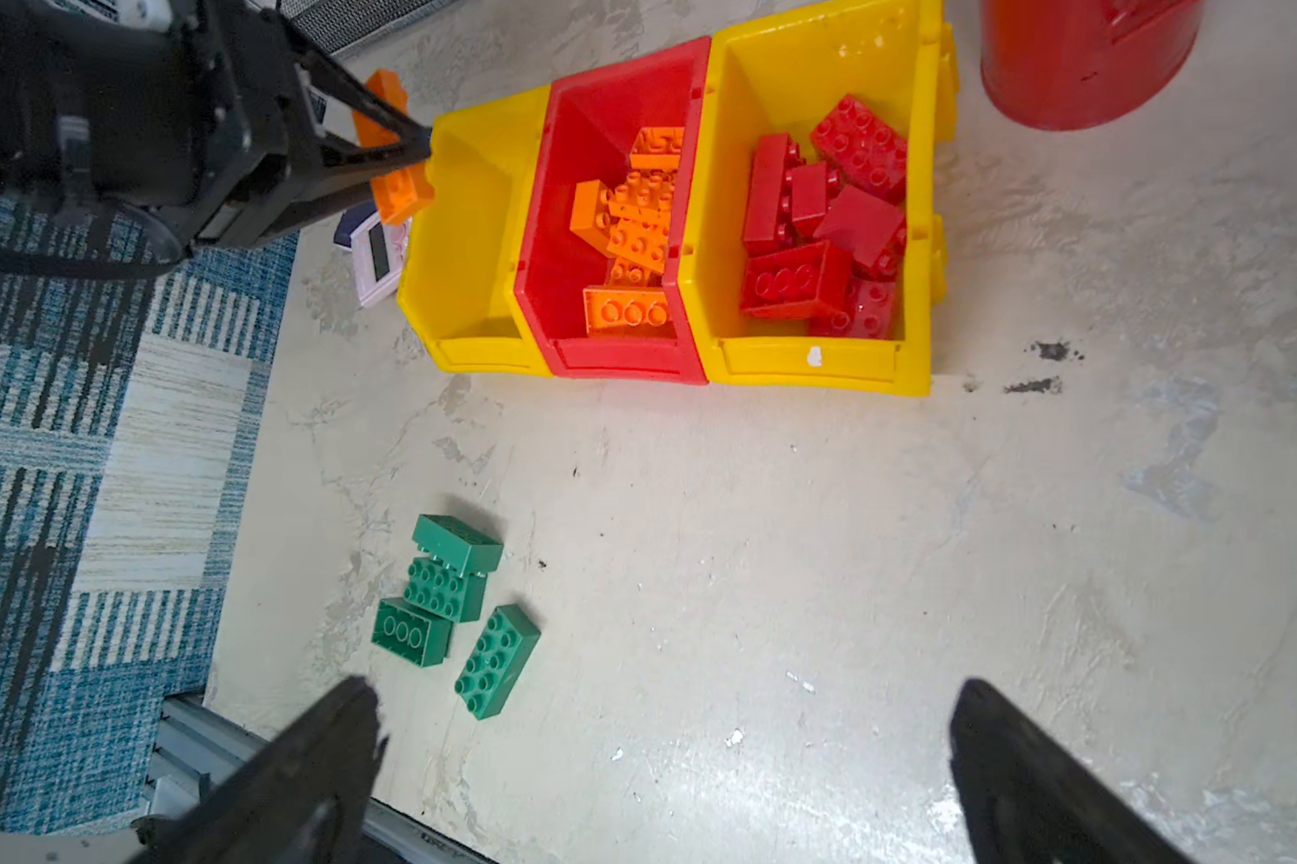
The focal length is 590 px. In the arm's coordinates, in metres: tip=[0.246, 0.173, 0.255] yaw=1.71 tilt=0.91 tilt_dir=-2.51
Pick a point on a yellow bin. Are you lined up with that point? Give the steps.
Yellow bin: pixel (867, 43)
Going straight down, the gripper lands at: (907, 627)
Error right in the image ≈ 0.024 m, after correcting for the viewing angle (in raw pixels, the point is left of the landing spot)
Error up in the image ≈ 0.273 m
Image right, in the arm's axes = (cos(yaw), sin(yaw)) = (cos(1.71), sin(1.71)) = (-0.139, 0.990)
Image up, in the arm's axes = (-sin(yaw), cos(yaw)) = (-0.990, -0.139)
Move = error right × image right + error up × image up = 0.024 × (-0.139, 0.990) + 0.273 × (-0.990, -0.139) = (-0.274, -0.014) m
Target = tip + move = (0.246, 0.173) + (-0.274, -0.014) = (-0.028, 0.159) m
Length of the move = √((-0.274)² + (-0.014)²) = 0.274 m
Lined up (within 0.02 m)? 0.274 ≥ 0.02, so no
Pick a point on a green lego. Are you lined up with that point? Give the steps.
Green lego: pixel (508, 638)
Going straight down, the gripper lands at: (907, 627)
Error right in the image ≈ -0.248 m
Error up in the image ≈ -0.012 m
Image right, in the arm's axes = (cos(yaw), sin(yaw)) = (cos(1.71), sin(1.71)) = (-0.139, 0.990)
Image up, in the arm's axes = (-sin(yaw), cos(yaw)) = (-0.990, -0.139)
Move = error right × image right + error up × image up = -0.248 × (-0.139, 0.990) + (-0.012) × (-0.990, -0.139) = (0.046, -0.244) m
Target = tip + move = (0.246, 0.173) + (0.046, -0.244) = (0.292, -0.071) m
Length of the move = √(0.046² + (-0.244)²) = 0.248 m
Lined up (within 0.02 m)? 0.248 ≥ 0.02, so no
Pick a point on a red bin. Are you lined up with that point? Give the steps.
Red bin: pixel (1087, 3)
Going straight down, the gripper lands at: (907, 627)
Error right in the image ≈ 0.109 m
Error up in the image ≈ 0.223 m
Image right, in the arm's axes = (cos(yaw), sin(yaw)) = (cos(1.71), sin(1.71)) = (-0.139, 0.990)
Image up, in the arm's axes = (-sin(yaw), cos(yaw)) = (-0.990, -0.139)
Move = error right × image right + error up × image up = 0.109 × (-0.139, 0.990) + 0.223 × (-0.990, -0.139) = (-0.236, 0.077) m
Target = tip + move = (0.246, 0.173) + (-0.236, 0.077) = (0.010, 0.250) m
Length of the move = √((-0.236)² + 0.077²) = 0.248 m
Lined up (within 0.02 m)? 0.248 ≥ 0.02, so no
